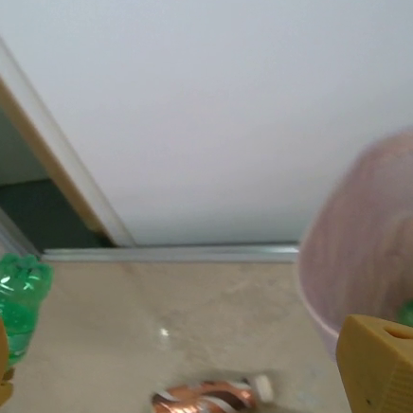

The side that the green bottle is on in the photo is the left.
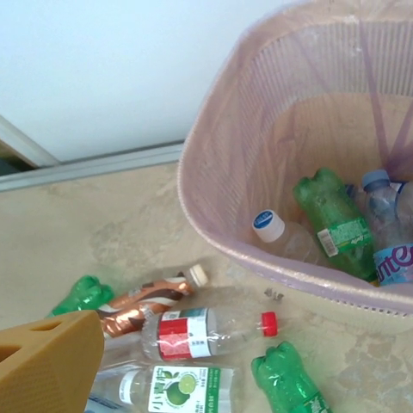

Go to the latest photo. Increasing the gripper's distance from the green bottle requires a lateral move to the left.
